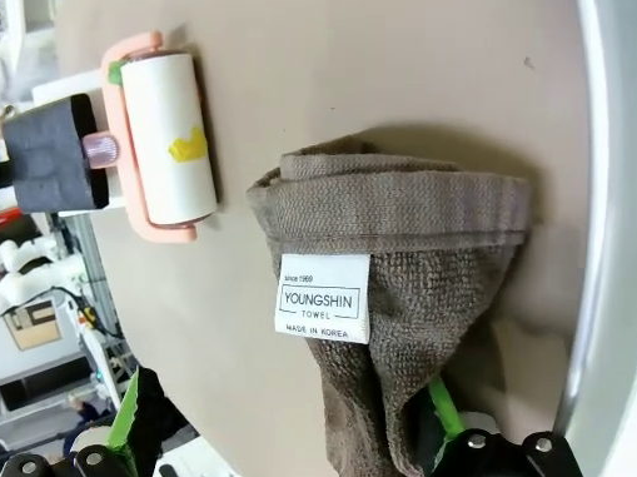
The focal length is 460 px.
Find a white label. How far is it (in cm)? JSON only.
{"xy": [322, 293], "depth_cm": 11.9}
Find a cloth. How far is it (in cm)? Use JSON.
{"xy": [438, 228], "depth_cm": 10.6}
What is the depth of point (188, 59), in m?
0.266
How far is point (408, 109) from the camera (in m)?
0.152
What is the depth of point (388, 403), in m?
0.121
